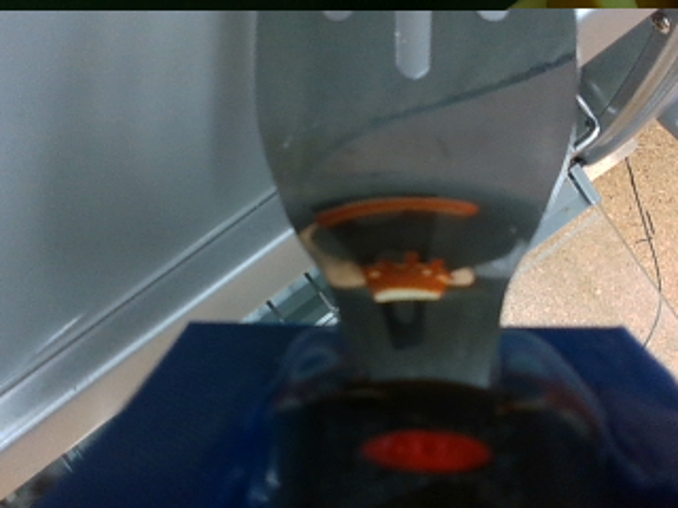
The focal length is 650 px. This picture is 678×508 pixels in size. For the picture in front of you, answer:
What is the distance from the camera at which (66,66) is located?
13.5 centimetres

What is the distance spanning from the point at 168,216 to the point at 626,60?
0.534 ft

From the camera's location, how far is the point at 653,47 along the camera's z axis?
20.2 cm

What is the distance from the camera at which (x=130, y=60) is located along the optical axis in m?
0.135

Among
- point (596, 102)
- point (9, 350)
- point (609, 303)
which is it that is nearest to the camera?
point (9, 350)

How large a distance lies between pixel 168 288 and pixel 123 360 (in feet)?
0.061

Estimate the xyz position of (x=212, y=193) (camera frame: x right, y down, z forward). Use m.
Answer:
(-0.028, -0.012, 0.135)

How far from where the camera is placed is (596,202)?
1.036ft

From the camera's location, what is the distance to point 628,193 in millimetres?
386

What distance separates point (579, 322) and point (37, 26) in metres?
0.325

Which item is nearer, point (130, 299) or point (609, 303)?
point (130, 299)

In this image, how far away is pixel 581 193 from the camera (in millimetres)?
316

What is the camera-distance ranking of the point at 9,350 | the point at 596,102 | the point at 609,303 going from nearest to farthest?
the point at 9,350 < the point at 596,102 < the point at 609,303

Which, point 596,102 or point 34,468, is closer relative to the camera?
point 34,468

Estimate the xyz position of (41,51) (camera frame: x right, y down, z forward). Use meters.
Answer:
(-0.064, -0.042, 0.135)

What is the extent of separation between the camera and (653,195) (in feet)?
1.267

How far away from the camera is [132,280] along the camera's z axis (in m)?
0.134

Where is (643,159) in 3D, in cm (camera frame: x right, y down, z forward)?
(17.4, -5.5, 38.8)

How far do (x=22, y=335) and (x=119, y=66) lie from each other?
5.9 cm

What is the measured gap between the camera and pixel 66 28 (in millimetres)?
135

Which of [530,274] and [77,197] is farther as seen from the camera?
[530,274]

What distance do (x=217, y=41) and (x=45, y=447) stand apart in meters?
0.097

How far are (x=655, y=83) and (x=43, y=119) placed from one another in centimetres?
19.0
